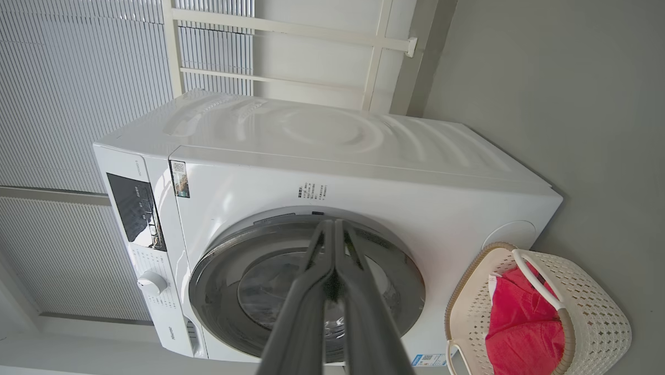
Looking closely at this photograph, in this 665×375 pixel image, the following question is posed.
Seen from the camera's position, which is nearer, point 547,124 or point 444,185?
point 444,185

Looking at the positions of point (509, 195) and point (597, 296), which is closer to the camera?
point (597, 296)

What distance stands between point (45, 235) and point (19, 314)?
74.6 cm

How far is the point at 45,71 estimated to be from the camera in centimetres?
123.3

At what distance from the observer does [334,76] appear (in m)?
1.349

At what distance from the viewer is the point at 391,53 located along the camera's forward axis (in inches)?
51.89

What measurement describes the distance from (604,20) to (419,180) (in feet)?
1.452

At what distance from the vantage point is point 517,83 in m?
0.699

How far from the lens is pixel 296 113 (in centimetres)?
76.3

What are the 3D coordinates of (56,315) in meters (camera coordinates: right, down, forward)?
(-2.111, 0.972, 1.880)

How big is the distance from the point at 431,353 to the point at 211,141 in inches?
30.17

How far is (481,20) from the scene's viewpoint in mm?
884

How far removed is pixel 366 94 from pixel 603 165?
1.014 meters

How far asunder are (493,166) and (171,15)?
1227mm

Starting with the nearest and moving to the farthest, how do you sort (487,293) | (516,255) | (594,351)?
(594,351) < (516,255) < (487,293)

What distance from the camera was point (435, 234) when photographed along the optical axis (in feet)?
1.705

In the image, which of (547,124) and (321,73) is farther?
(321,73)

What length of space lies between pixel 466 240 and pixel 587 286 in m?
0.188

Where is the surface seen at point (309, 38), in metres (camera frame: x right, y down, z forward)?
(-0.108, -0.671, 1.271)

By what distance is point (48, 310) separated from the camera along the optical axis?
1.868 metres

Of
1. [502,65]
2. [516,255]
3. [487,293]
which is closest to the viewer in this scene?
[516,255]

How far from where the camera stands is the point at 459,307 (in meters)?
0.600

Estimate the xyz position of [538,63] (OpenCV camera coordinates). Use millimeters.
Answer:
(469, -282, 639)
